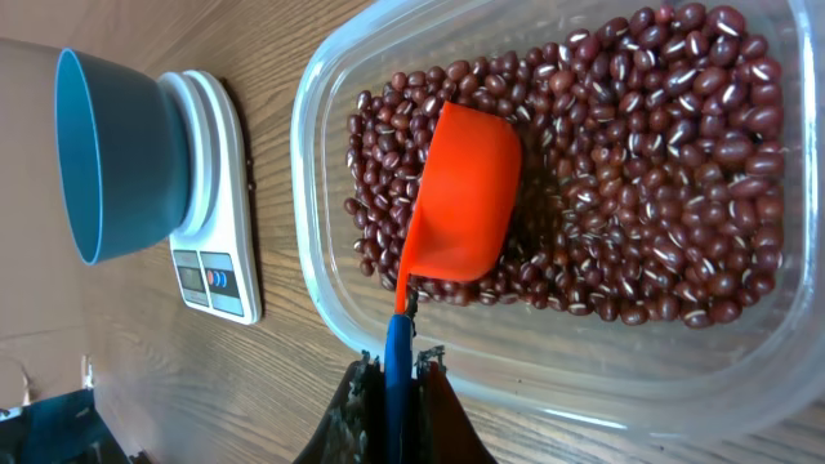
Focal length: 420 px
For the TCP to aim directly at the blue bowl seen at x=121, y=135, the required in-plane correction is 19.6 cm to the left and 1.2 cm up.
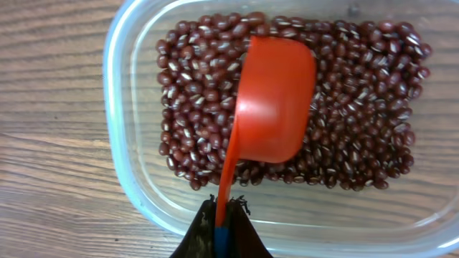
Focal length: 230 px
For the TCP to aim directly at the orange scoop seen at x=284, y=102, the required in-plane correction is 2.4 cm to the right and 4.0 cm up.
